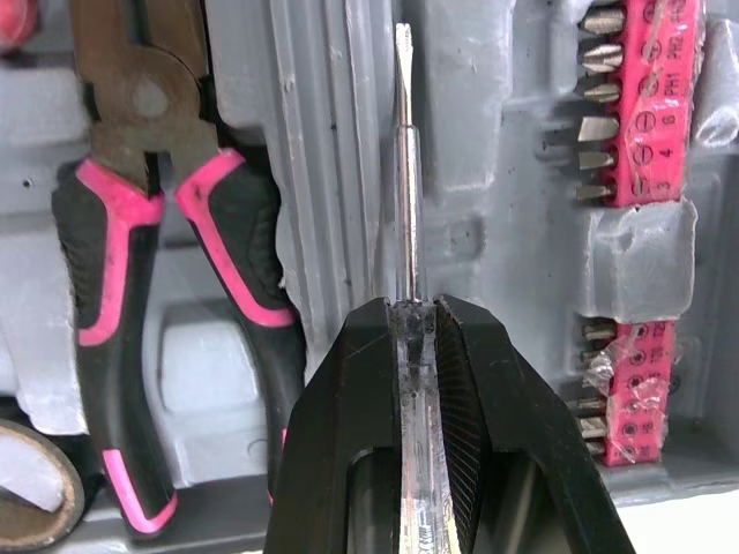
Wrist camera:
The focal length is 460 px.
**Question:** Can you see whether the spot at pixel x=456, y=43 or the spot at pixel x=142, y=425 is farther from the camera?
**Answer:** The spot at pixel x=142, y=425 lies farther out.

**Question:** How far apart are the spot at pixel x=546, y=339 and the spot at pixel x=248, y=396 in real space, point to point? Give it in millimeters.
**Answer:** Around 84 millimetres, point to point.

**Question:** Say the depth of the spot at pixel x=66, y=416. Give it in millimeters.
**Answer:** Maybe 115 millimetres.

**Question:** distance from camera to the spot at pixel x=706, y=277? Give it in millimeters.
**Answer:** 130 millimetres, roughly.

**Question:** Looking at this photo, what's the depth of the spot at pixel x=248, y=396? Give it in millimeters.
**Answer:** The spot at pixel x=248, y=396 sits about 123 millimetres away.

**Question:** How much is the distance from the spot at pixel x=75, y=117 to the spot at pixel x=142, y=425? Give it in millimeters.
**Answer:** Close to 78 millimetres.

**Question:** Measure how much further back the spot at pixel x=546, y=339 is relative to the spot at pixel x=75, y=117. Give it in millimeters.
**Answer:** About 29 millimetres.

